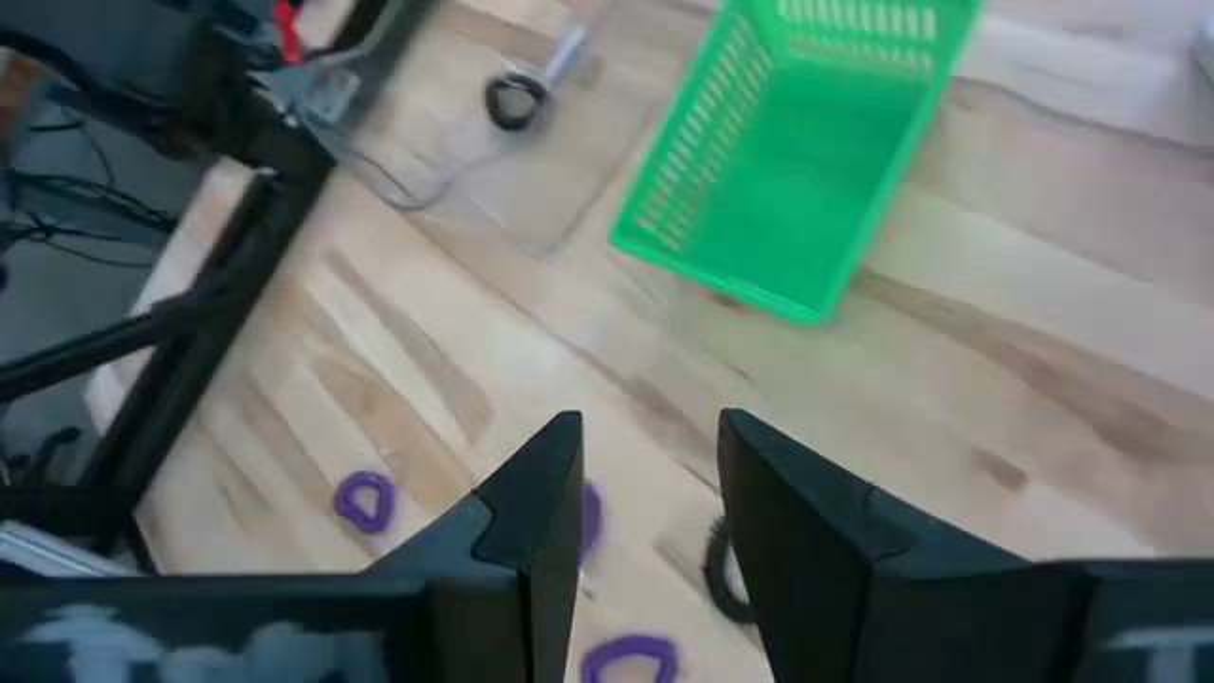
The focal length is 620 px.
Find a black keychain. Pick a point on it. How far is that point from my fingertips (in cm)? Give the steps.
Where the fingertips would meet: at (664, 444), depth ≈ 10.9 cm
Black keychain: at (513, 99), depth ≈ 43.3 cm
Forward = object depth - fingertip depth = 43.3 - 10.9 = 32.4 cm
Right of the fingertips ≈ -7.5 cm
Down from the fingertips ≈ -18.7 cm
Total distance = √(forward² + right² + down²) = √(32.4² + (-7.5)² + (-18.7)²) = 38.2 cm
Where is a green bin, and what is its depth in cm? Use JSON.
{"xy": [797, 154], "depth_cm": 32.4}
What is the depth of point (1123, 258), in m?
0.25
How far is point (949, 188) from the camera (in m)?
0.29
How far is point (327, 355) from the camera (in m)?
0.48
